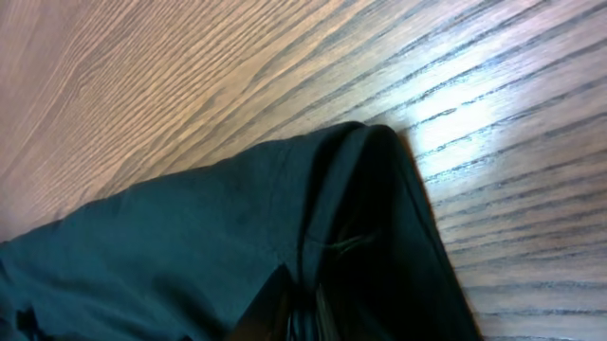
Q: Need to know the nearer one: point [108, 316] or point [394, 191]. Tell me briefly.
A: Closer: point [394, 191]
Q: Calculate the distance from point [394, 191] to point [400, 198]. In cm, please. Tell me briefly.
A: ~0.4 cm
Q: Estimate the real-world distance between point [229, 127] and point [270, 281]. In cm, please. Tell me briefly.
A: 11.6 cm or so.
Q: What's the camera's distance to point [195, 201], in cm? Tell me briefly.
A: Maybe 18.6 cm.
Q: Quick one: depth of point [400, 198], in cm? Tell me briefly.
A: That's 12.5 cm.
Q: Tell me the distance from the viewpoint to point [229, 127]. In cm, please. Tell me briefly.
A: Maybe 17.7 cm.
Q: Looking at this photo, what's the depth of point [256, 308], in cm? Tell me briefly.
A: That's 6.5 cm.
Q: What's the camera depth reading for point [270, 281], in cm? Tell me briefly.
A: Depth: 7.9 cm.
